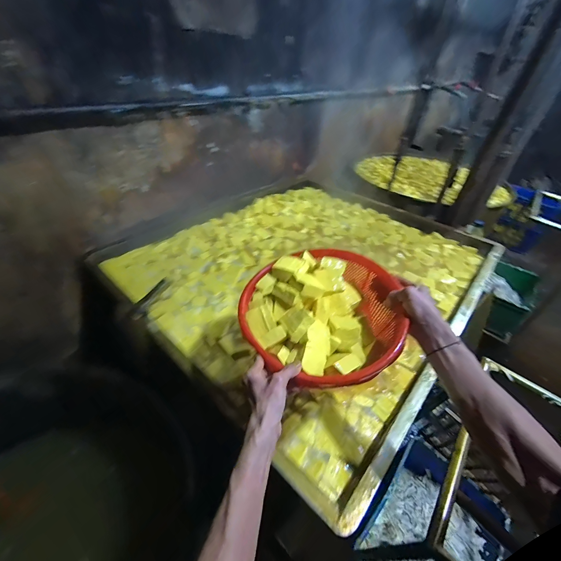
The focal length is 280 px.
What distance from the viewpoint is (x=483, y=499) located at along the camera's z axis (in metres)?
0.743

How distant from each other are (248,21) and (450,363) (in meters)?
1.308

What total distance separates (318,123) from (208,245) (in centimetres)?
99.4

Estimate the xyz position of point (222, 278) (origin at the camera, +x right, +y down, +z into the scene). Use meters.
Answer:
(-0.212, -0.006, 1.003)

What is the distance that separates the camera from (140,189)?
1.014 m

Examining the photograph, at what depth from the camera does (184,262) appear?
1.075m

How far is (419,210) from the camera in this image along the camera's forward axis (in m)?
1.598

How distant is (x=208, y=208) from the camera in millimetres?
1273

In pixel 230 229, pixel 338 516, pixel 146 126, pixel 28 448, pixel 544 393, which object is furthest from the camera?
pixel 230 229

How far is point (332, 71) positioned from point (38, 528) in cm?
196.0

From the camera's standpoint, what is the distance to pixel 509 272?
1976 mm

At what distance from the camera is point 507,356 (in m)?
1.823

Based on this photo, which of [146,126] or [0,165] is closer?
[0,165]

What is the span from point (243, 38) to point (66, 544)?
1529mm

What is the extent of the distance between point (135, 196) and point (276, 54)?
0.875 meters

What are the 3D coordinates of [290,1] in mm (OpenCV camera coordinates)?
(40, -1146, 1134)

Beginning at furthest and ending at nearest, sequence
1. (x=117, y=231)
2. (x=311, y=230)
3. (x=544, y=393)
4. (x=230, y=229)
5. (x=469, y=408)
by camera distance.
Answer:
(x=311, y=230) → (x=230, y=229) → (x=117, y=231) → (x=544, y=393) → (x=469, y=408)

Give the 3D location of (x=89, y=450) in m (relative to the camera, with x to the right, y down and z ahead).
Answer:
(-0.422, 0.376, 0.609)

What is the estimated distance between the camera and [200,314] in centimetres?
84.3

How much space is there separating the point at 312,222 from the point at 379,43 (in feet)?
3.664

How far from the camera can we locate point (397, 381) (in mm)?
704

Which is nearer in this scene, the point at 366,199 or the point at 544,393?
the point at 544,393

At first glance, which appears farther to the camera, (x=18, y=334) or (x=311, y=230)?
(x=311, y=230)
